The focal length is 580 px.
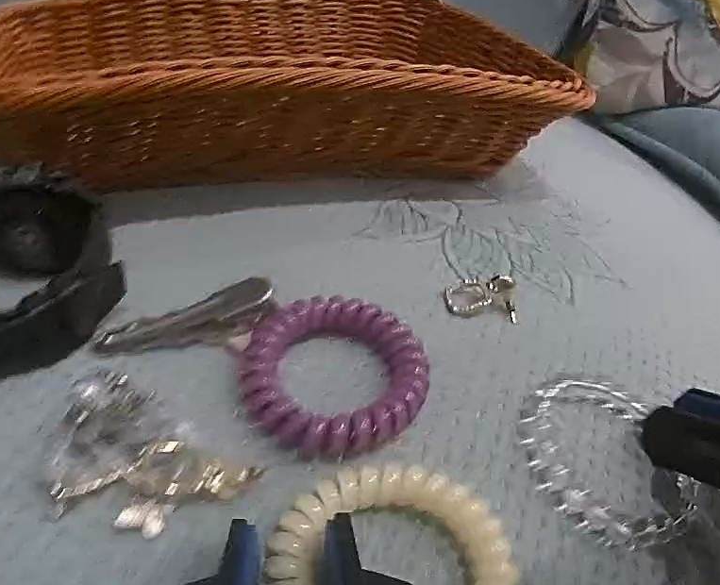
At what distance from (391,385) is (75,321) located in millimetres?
92

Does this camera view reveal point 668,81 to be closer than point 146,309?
No

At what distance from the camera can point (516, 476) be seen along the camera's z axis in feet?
0.480

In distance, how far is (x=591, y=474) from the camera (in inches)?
5.94

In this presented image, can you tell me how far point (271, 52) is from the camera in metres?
0.342

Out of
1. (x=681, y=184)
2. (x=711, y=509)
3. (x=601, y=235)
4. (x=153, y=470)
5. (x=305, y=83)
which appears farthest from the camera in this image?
(x=681, y=184)

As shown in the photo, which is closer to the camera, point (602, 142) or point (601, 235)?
point (601, 235)

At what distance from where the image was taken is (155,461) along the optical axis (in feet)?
0.424

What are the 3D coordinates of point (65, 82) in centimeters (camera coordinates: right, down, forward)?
(-9.2, -7.3, 16.4)

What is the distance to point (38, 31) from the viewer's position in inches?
11.14

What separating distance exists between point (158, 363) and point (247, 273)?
5.0 centimetres

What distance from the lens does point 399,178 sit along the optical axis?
0.269m

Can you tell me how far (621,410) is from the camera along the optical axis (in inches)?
6.84

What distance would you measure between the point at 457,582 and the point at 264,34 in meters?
0.329

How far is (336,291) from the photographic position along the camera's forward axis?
0.638 feet

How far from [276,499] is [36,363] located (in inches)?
3.22

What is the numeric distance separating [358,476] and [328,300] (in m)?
0.060

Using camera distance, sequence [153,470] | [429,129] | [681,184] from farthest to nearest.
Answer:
[681,184] > [429,129] > [153,470]

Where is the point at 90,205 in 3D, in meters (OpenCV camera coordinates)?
(-0.083, -0.030, 0.166)

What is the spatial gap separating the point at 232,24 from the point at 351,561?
1.081 feet

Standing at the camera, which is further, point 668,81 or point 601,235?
point 668,81

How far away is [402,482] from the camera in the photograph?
13.3 centimetres

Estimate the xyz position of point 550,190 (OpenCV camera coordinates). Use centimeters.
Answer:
(10.3, -5.8, 30.1)
